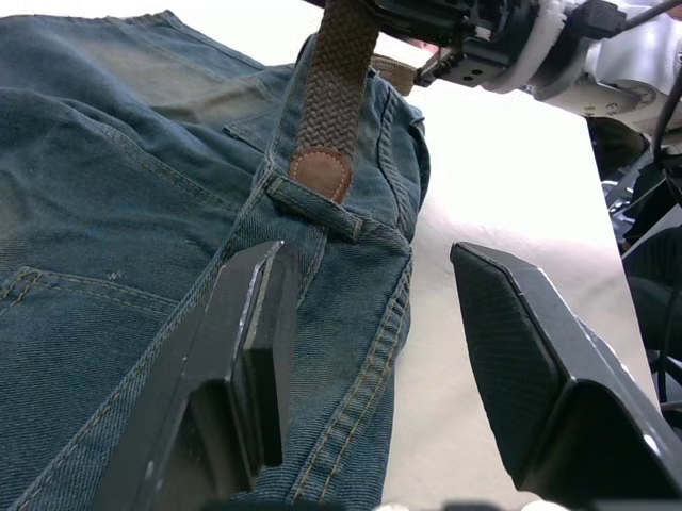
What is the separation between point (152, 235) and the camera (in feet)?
0.716

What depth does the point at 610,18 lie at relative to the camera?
207 mm

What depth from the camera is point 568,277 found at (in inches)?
11.77

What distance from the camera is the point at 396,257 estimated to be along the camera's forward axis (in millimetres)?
234

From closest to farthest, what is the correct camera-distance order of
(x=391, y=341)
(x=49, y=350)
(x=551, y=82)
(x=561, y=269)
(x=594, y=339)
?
1. (x=594, y=339)
2. (x=49, y=350)
3. (x=391, y=341)
4. (x=551, y=82)
5. (x=561, y=269)

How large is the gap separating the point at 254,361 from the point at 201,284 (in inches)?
5.88

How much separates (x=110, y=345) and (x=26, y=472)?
0.048 meters

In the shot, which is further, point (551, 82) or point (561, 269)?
point (561, 269)

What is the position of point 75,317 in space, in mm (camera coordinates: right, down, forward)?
(-107, 26, 169)

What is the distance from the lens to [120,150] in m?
0.253

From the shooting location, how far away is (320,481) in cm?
14.6

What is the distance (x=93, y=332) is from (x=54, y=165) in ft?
0.391

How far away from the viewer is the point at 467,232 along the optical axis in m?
0.305

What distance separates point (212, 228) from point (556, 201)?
32.1cm

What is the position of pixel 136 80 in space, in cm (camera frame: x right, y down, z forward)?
(-16.2, -14.0, 33.2)

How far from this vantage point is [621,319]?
27.7 centimetres

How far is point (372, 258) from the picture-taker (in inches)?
9.05

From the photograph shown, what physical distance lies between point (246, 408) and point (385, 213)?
197 mm

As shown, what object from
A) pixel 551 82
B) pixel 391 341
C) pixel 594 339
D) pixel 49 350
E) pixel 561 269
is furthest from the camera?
pixel 561 269

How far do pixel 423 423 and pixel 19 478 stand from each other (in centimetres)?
14.5

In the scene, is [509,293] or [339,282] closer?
[509,293]

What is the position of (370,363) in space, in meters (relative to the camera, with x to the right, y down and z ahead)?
(0.014, 0.049, 0.187)

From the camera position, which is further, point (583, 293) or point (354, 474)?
point (583, 293)
